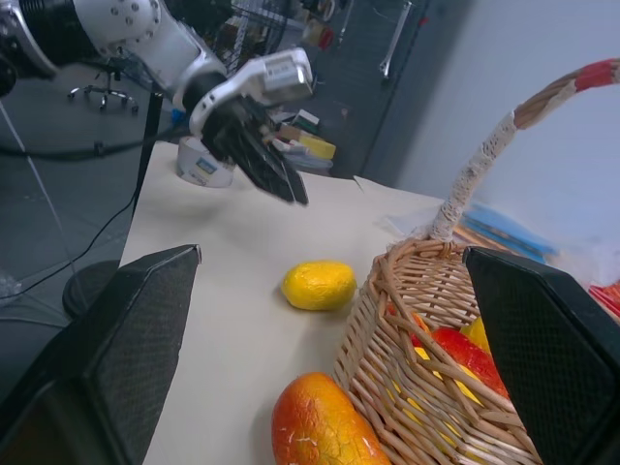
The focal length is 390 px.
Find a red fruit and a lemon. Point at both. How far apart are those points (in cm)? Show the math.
Red fruit: pixel (455, 343), depth ≈ 29.0 cm
Lemon: pixel (322, 285), depth ≈ 33.6 cm
Difference in the image plane ≈ 10.6 cm
Depth difference = 33.6 - 29.0 = 4.6 cm
Straight-line distance = √(difference in the image plane² + depth difference²) = √(10.6² + 4.6²) = 11.6 cm
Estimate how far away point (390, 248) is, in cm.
28.0
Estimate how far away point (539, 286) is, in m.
0.071
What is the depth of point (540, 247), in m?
0.655
